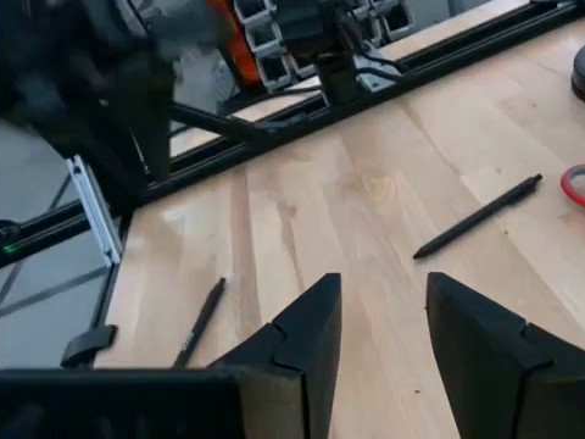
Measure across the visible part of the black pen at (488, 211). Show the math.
Real size: about 14.2 cm
Edges: (414, 259), (540, 179)
Size in the image = sqrt((540 - 414)^2 + (259 - 179)^2) = 149 px
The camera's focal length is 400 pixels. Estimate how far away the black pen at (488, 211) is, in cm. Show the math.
Depth = focal length * real size / size in the image = 400 * 14.2 / 149 = 38.1 cm
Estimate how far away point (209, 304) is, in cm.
39.6
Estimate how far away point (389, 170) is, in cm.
45.8
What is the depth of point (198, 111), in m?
0.524
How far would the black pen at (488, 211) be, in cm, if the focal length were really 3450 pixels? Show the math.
Depth = focal length * real size / size in the image = 3450 * 14.2 / 149 = 328.8 cm
